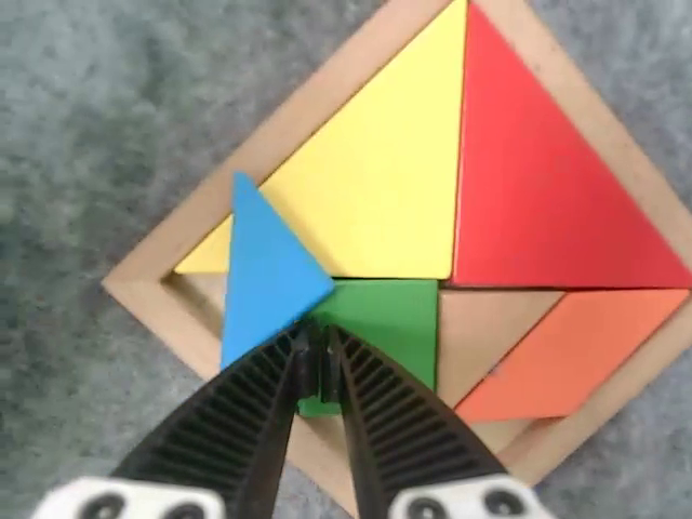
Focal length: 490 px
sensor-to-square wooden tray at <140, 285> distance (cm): 12.2
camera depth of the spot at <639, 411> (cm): 14.6
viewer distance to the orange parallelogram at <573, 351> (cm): 13.3
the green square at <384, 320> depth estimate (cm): 12.8
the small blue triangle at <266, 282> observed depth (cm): 12.1
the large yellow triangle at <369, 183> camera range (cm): 12.2
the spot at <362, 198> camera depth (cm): 12.3
